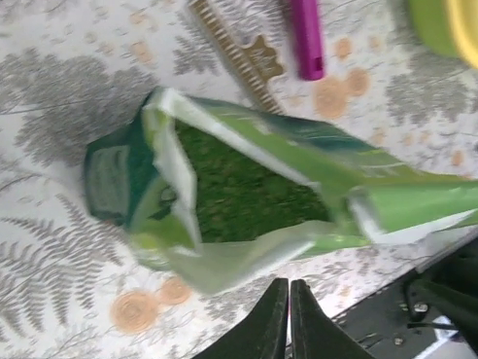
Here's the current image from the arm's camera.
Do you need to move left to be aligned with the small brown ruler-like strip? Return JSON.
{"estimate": true}

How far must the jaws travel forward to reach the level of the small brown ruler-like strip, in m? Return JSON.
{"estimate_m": 0.288}

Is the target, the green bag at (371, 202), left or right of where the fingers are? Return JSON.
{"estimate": "right"}

